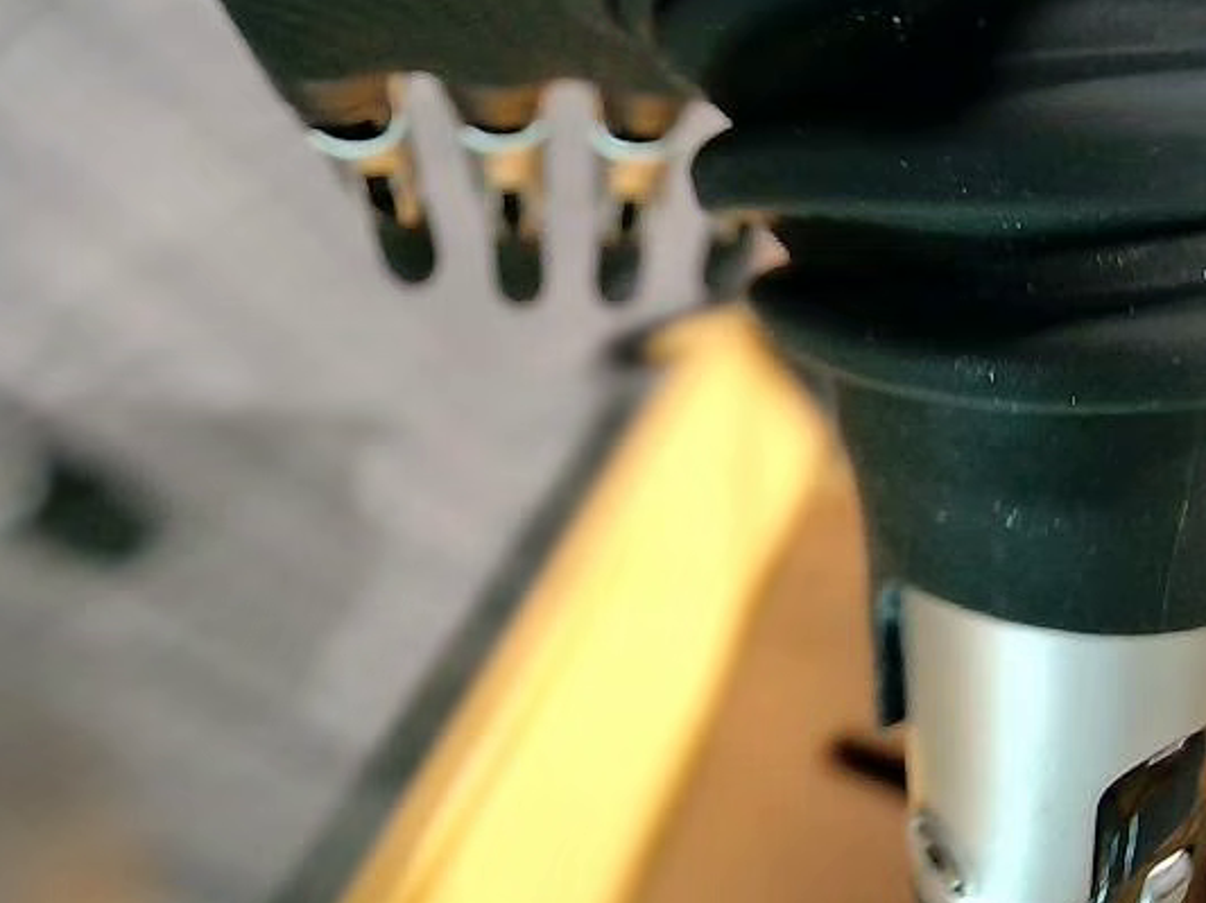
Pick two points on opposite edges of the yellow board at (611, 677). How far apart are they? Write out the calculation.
True span ≈ 16.7 cm
Endpoints: (514, 622), (705, 730)
Span in pixels = √((705 − 514)² + (730 − 622)²) = 219 px
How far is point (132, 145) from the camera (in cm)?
50.8
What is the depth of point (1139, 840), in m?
0.089
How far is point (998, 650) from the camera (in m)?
0.078
